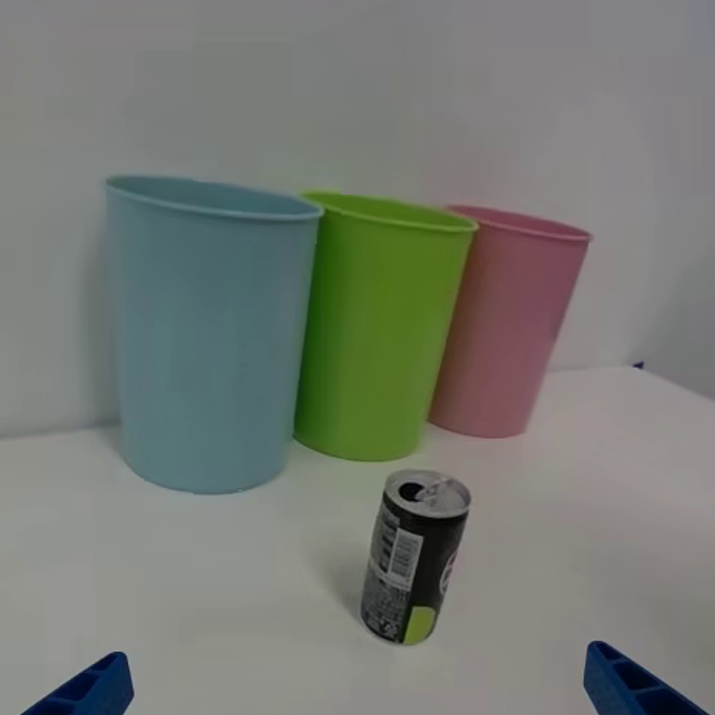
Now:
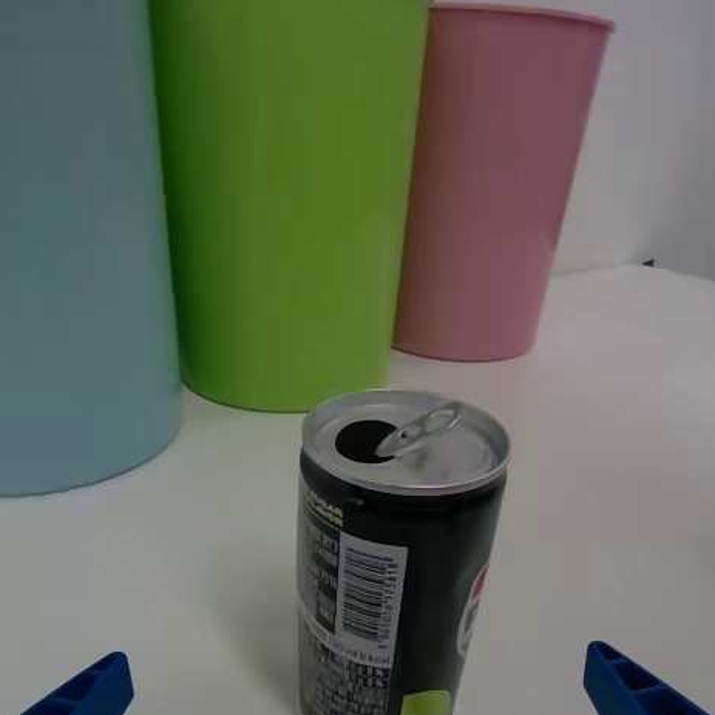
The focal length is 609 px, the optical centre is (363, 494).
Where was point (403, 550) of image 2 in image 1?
[421, 537]
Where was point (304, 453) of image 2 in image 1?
[385, 493]
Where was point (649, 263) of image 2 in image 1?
[639, 365]
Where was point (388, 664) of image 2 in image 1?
[408, 589]
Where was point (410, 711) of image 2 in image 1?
[415, 615]
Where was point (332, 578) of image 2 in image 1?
[390, 547]
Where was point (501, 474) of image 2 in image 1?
[465, 512]
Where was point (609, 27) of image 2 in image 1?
[588, 240]
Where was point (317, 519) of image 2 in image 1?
[387, 522]
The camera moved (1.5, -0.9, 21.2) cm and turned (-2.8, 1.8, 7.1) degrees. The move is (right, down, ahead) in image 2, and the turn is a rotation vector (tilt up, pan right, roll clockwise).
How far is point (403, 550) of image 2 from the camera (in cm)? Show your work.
In image 1: (421, 537)
Lens distortion: small
Corrected for the turn = (421, 537) rotated by (2.8, -1.8, -7.1) degrees = (405, 501)
Shift in y = 501 - 550 = -49 px
Pixels from centre = 501 - 494 = 7 px
Depth = (focal length * move down - pixels from centre * move ahead) / shift = (609 * (-0.9) - 7 * 21.2) / (-49) = (-548.1 - 148.4) / (-49) = -696.5 / (-49) = 14.2 cm
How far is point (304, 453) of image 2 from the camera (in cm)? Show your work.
In image 1: (385, 493)
Lens distortion: small
Corrected for the turn = (385, 493) rotated by (2.8, -1.8, -7.1) degrees = (364, 462)
Shift in x = 364 - 304 = 60 px
Pixels from centre = 364 - 363 = 1 px
Depth = (focal length * move right - pixels from centre * move ahead) / shift = (609 * 1.5 - 1 * 21.2) / 60 = (913.5 - 21.2) / 60 = 892.3 / 60 = 14.9 cm
